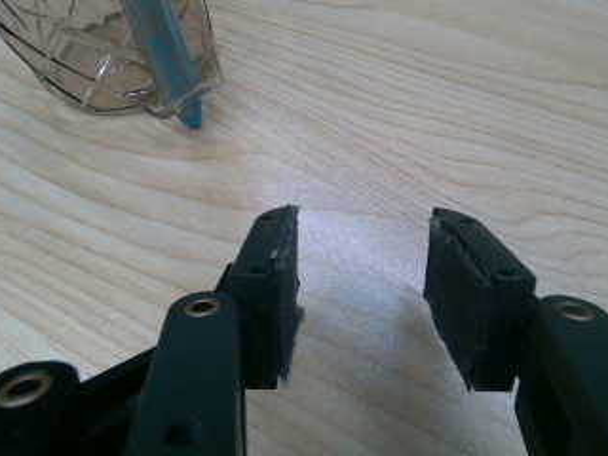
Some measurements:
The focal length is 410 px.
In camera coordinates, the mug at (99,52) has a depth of 14.1 centimeters.
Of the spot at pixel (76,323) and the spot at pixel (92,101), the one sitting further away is the spot at pixel (92,101).
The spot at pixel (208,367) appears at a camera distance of 5.8 centimeters.
